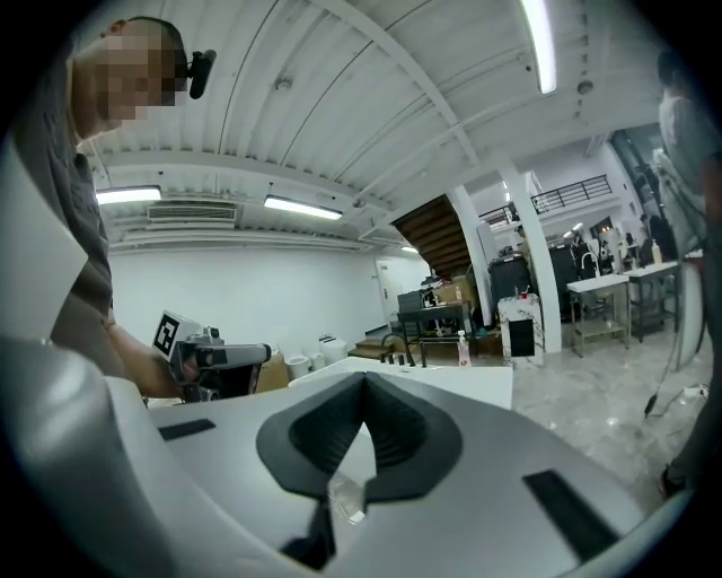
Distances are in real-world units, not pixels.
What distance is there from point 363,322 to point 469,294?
8.795 feet

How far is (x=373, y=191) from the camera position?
8.808 ft

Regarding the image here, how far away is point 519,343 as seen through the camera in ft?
4.831

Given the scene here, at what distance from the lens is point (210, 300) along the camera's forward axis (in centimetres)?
226.7

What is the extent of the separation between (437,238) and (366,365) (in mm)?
3409

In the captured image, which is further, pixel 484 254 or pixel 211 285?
pixel 484 254

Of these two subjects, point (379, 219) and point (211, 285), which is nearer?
point (211, 285)

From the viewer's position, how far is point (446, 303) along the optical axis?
254.0 centimetres

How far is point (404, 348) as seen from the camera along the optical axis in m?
3.174

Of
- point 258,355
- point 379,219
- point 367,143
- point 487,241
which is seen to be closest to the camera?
point 258,355

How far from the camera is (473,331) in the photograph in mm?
2304

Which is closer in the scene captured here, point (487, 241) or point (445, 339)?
point (445, 339)

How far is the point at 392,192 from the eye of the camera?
9.171 ft

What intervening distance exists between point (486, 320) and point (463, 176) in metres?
2.258

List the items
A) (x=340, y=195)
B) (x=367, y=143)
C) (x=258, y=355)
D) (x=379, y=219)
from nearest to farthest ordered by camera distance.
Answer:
(x=258, y=355) → (x=367, y=143) → (x=340, y=195) → (x=379, y=219)

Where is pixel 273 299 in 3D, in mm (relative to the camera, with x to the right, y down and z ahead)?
(-1709, 197, 3002)

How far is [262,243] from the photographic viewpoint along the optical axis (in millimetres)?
2945

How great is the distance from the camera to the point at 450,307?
81.49 inches

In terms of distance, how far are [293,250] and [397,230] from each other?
96.62 inches

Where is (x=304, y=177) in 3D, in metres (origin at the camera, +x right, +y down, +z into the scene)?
(-0.768, -1.435, 1.895)

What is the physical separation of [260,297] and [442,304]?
318.0cm

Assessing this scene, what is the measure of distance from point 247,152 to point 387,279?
4.602m

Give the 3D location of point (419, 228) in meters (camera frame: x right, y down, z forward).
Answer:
(1.288, -1.415, 3.736)
